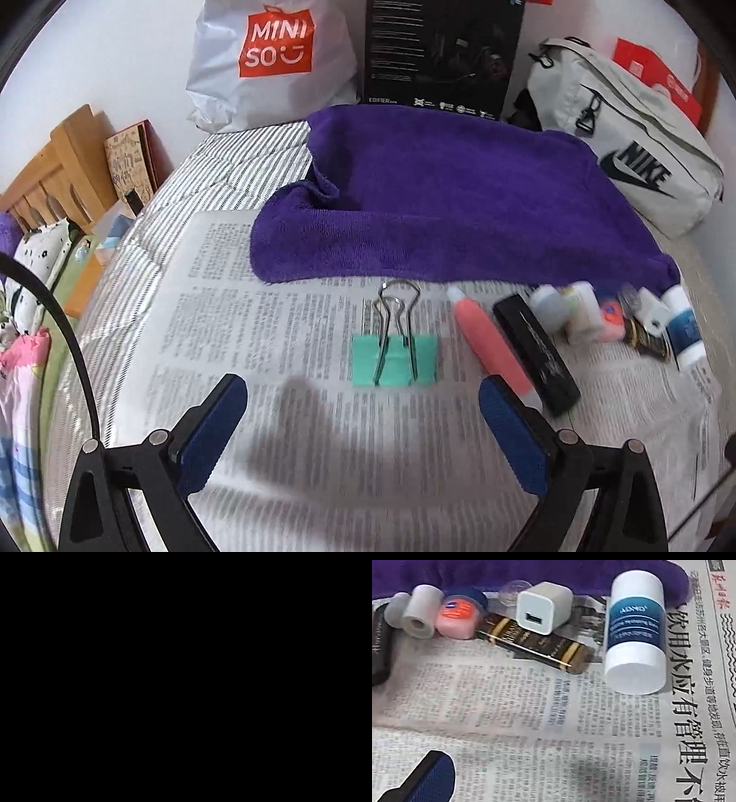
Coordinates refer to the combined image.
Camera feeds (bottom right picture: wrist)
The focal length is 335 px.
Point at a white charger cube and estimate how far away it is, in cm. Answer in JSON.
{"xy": [540, 613], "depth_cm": 21.2}
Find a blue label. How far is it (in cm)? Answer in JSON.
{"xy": [637, 634], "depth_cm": 18.6}
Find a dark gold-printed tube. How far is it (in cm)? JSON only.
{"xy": [536, 645], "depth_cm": 21.4}
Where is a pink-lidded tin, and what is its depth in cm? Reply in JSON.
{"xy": [457, 616], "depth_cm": 22.0}
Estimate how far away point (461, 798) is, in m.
0.16
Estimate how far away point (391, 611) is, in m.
0.23
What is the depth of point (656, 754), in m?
0.17
